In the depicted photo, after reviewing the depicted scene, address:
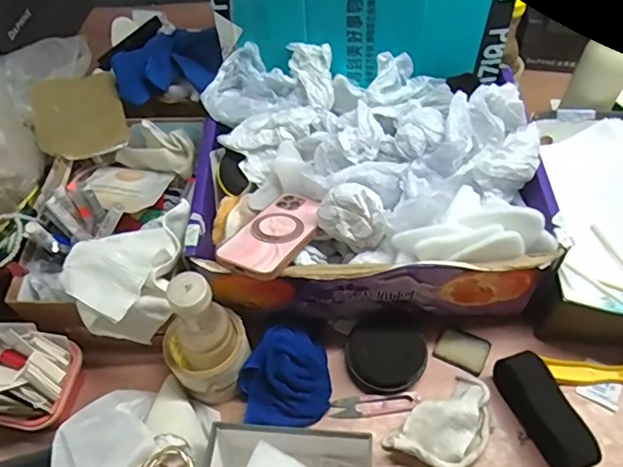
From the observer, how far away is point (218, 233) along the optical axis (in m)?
0.634

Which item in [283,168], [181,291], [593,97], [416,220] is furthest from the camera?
[593,97]

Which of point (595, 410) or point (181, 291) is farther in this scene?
point (595, 410)

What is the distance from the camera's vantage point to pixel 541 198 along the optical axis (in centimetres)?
59.2

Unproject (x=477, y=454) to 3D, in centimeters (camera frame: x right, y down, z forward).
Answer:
(17.2, 23.0, 55.7)

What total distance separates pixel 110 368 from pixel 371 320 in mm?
321

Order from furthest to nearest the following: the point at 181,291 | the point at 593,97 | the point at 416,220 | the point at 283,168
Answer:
the point at 593,97, the point at 283,168, the point at 416,220, the point at 181,291

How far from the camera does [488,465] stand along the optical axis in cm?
57.4

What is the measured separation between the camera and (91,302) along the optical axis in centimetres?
57.2

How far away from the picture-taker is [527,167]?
0.591 m

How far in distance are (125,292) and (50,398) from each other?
14.2cm

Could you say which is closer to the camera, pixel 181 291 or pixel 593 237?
pixel 181 291

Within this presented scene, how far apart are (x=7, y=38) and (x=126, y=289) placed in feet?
1.786

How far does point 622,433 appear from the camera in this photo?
584 mm

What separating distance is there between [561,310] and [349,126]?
320mm

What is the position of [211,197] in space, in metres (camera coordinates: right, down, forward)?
(-0.119, -0.043, 0.637)

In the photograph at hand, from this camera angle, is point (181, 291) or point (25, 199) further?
point (25, 199)

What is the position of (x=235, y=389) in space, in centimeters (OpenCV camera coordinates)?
(-8.7, 17.8, 61.1)

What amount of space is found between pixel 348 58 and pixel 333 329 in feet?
1.141

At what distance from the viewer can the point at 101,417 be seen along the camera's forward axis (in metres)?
0.552

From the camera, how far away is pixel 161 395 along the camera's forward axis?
60.3 cm

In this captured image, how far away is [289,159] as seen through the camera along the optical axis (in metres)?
0.647

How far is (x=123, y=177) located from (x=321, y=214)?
1.042 ft
